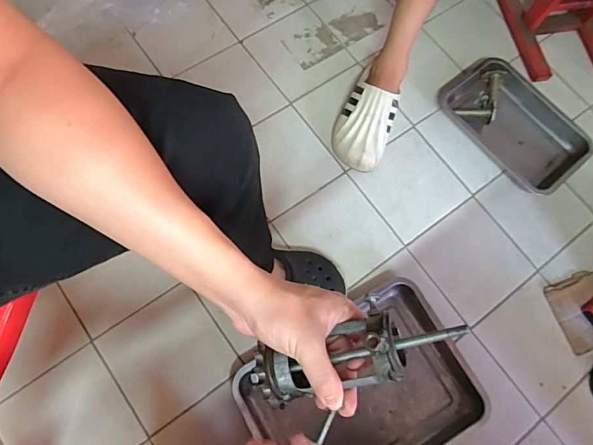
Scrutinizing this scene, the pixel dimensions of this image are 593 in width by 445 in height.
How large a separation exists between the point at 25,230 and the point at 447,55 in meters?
0.971

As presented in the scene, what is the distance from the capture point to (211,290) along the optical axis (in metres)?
0.325

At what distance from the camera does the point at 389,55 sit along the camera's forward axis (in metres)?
0.838

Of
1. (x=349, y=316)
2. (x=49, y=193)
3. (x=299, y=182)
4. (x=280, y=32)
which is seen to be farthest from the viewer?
(x=280, y=32)

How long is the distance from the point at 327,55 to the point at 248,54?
0.591 ft

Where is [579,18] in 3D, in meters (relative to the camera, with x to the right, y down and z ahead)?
(0.638, -0.462, 1.000)

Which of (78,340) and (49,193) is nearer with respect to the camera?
(49,193)

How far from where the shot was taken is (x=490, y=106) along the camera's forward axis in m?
0.940

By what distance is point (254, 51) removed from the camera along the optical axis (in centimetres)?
97.6

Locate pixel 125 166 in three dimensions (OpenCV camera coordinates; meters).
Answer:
(-0.119, -0.039, 0.293)

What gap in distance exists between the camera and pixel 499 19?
1051 millimetres

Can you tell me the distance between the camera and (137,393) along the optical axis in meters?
0.745

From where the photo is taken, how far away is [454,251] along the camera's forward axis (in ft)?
2.870

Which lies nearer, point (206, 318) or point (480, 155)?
point (206, 318)

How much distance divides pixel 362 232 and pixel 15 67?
2.288 ft

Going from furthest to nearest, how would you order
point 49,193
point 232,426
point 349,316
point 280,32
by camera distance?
point 280,32 > point 232,426 > point 349,316 > point 49,193

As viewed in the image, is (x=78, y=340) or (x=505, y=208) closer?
(x=78, y=340)

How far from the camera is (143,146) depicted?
310mm

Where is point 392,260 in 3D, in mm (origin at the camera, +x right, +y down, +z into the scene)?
(190, 76, 859)

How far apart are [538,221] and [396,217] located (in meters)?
0.291

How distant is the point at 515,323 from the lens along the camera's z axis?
0.837 m

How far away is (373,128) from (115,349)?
2.098 ft

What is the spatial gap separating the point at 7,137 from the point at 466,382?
0.795 m
